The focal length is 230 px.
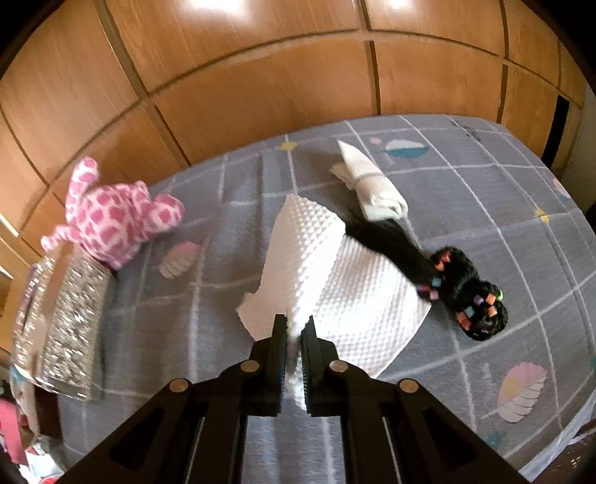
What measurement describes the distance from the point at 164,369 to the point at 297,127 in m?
0.41

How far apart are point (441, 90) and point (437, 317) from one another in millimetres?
452

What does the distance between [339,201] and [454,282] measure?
0.470 feet

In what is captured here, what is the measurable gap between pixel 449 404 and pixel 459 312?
0.222ft

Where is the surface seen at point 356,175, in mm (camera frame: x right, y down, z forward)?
(61, -82, 206)

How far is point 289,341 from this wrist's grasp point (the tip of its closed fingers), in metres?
0.02

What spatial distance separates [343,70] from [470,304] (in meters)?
0.38

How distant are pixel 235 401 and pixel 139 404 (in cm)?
18.7

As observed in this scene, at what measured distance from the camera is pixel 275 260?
0.12 meters

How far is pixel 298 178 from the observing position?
26.8cm

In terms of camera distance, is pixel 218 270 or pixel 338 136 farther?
pixel 338 136

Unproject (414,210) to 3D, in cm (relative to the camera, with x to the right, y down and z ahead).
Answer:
(12.3, -5.0, 20.6)

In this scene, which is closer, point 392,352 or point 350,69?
point 392,352

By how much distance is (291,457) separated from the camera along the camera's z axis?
11.4 cm

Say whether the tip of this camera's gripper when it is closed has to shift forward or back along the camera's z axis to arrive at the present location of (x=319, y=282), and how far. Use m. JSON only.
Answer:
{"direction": "back", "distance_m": 0.021}

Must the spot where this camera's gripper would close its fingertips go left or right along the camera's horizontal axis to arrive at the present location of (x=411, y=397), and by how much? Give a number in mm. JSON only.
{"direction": "right", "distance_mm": 37}

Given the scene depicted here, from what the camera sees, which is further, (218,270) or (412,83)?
(412,83)

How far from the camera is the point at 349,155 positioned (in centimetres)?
22.1

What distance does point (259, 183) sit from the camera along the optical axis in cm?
27.9

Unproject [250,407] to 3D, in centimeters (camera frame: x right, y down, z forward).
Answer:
(-1.4, 4.8, 6.3)

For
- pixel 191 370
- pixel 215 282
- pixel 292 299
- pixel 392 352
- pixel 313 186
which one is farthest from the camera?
pixel 313 186

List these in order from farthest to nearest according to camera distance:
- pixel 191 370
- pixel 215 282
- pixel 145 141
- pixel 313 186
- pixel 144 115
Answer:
pixel 145 141
pixel 144 115
pixel 313 186
pixel 215 282
pixel 191 370

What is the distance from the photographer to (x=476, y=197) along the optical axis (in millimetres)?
195

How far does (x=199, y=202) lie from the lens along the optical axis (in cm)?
29.0

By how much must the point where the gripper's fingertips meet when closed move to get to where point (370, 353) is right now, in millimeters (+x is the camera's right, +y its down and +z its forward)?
(52, 27, 11)

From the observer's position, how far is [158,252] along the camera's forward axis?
256 mm

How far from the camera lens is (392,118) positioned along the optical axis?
31.6cm
